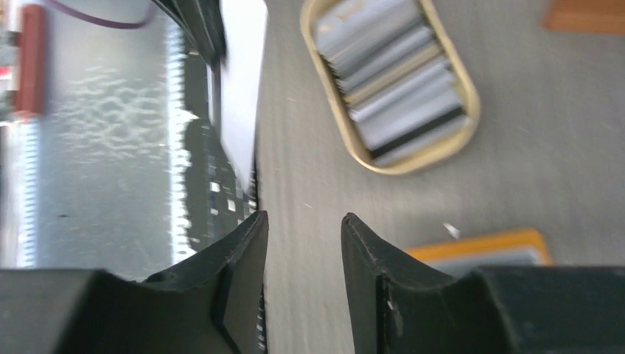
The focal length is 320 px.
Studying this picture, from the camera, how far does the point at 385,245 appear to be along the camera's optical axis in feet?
0.330

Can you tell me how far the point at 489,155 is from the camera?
0.259 metres

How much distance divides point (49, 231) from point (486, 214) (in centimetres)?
64.2

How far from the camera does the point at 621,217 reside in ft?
0.724

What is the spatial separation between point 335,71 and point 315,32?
1.62 inches

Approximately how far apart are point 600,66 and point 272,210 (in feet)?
0.989

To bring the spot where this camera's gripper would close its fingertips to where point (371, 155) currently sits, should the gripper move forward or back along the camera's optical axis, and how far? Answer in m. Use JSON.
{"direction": "forward", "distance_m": 0.139}

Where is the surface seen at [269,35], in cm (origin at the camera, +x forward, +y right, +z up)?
(36.5, -4.5, 16.8)

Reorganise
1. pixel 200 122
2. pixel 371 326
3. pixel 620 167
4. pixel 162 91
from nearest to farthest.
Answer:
pixel 371 326, pixel 620 167, pixel 200 122, pixel 162 91

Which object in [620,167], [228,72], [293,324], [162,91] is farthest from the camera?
[162,91]

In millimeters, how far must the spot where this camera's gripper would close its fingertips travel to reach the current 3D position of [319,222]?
174

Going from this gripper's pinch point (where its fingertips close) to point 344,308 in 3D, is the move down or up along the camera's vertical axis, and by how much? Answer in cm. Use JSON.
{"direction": "down", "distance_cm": 10.4}

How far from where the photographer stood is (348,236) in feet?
0.378

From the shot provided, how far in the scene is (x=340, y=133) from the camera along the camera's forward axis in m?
0.318

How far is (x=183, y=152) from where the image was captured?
405 mm

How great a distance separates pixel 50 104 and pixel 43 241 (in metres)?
0.239

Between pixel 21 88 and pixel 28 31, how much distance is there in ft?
0.344

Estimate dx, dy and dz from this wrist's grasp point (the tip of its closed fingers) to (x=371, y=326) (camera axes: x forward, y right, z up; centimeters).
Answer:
(-7.6, 1.7, -1.6)

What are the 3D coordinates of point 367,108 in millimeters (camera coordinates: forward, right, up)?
(275, 51, 62)

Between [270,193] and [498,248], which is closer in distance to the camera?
[498,248]

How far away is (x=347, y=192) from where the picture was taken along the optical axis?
31.1 cm

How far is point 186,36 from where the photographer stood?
1.371ft

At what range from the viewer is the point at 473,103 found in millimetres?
229

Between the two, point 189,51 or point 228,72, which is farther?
point 189,51

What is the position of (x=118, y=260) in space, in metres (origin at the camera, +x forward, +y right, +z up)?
(0.447, -0.269, -0.113)

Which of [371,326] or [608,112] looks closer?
[371,326]

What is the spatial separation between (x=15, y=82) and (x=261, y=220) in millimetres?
696
